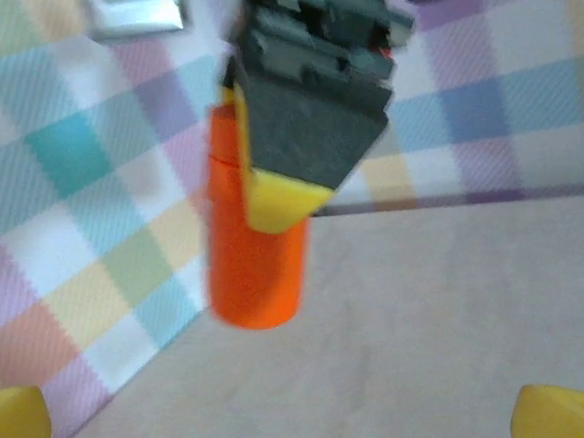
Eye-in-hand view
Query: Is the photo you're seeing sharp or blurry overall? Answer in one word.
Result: Blurry
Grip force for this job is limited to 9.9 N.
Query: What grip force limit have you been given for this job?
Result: My grip force limit for this job is 9.9 N.
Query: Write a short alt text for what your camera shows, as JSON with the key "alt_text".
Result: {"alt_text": "A blurry close-up of a bright orange cylinder and a dark object with a yellow end, above a pastel checked cloth and a plain pale surface."}
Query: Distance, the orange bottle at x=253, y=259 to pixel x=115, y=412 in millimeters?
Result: about 469 mm
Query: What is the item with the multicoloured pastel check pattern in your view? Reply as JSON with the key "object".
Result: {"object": "checked cloth"}
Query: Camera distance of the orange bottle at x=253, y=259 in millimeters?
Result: about 213 mm
